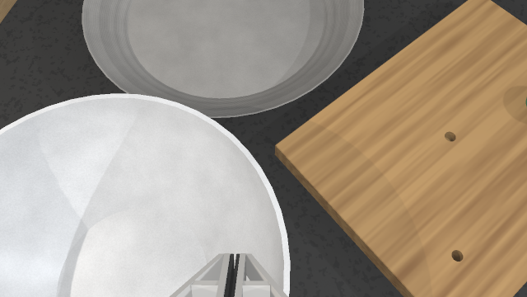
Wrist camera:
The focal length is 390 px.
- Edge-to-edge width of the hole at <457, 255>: 0.007 meters
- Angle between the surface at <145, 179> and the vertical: 42 degrees
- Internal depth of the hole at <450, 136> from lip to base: 0.008 meters
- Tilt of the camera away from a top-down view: 25 degrees
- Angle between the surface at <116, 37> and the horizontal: 37 degrees
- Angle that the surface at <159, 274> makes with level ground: 0 degrees
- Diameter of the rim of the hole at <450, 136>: 0.008 meters
